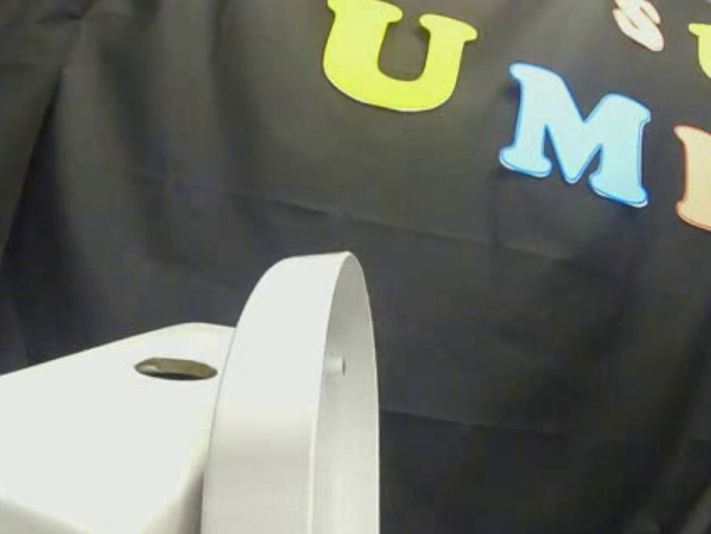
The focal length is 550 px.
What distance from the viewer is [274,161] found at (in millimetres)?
1022

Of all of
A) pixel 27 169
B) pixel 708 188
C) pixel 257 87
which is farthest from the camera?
pixel 708 188

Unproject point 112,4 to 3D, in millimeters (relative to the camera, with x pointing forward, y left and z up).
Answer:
(967, 487, 670)

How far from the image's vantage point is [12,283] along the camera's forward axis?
2.850ft

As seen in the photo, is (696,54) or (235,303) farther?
(696,54)

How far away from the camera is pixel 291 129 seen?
103.8 centimetres

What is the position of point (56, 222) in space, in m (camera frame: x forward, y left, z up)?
(0.884, 0.521, 0.116)

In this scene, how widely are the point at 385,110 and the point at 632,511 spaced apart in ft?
3.70

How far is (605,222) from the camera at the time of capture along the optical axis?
3.603ft

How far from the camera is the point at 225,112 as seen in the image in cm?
102.3

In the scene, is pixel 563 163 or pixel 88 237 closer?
pixel 88 237

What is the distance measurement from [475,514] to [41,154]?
115.5 cm

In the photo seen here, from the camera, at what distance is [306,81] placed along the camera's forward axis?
106.1 centimetres

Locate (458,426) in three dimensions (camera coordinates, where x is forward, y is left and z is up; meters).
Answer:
(0.987, -0.197, -0.338)

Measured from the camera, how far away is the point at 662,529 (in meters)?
1.02

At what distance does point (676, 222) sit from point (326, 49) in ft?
2.85

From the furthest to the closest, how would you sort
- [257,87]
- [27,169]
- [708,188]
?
[708,188], [257,87], [27,169]

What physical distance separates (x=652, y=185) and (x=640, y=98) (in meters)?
0.27

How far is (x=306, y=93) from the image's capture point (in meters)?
1.06

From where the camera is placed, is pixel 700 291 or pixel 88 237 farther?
pixel 700 291

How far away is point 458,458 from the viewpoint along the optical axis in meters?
0.98

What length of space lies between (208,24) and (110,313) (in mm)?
706

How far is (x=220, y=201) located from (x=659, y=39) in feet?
4.18
